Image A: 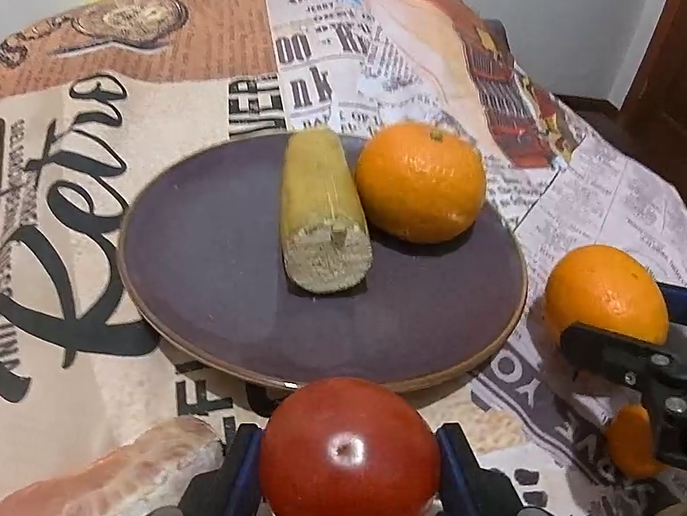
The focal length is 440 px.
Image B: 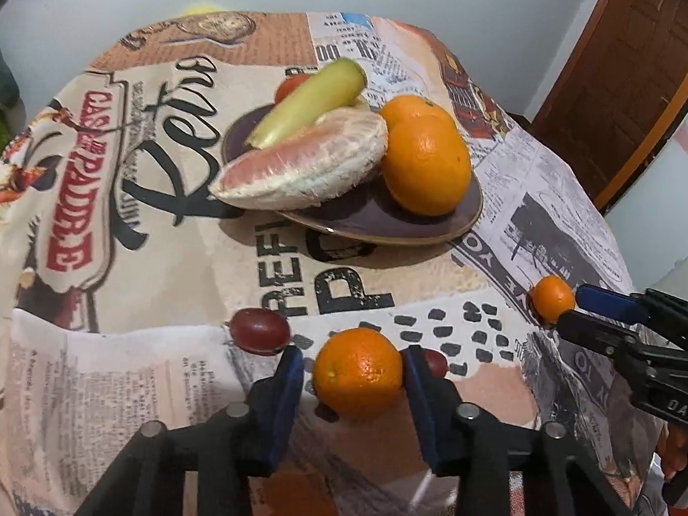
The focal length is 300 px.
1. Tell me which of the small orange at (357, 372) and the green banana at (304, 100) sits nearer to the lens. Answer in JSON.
{"value": "small orange"}
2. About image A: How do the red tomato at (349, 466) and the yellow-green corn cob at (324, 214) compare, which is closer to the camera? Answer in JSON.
{"value": "red tomato"}
